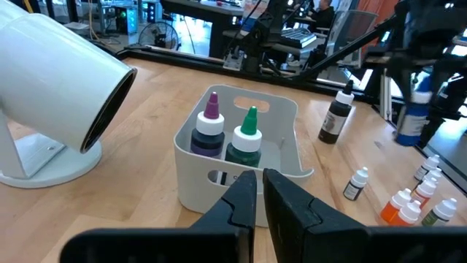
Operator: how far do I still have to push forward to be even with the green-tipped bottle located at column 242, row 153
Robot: 4 inches
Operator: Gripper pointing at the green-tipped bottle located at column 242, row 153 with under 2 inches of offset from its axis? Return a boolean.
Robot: true
